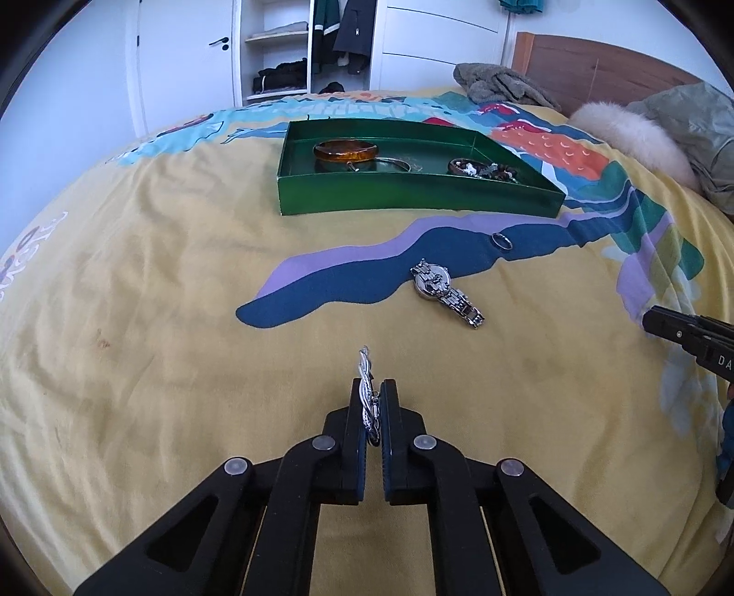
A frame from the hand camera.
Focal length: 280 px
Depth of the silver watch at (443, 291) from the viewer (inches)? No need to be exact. approximately 6 inches
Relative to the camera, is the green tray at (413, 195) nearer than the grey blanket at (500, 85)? yes
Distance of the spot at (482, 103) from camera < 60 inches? yes
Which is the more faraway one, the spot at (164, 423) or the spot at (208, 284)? the spot at (208, 284)
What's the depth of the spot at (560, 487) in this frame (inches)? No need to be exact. approximately 4 inches
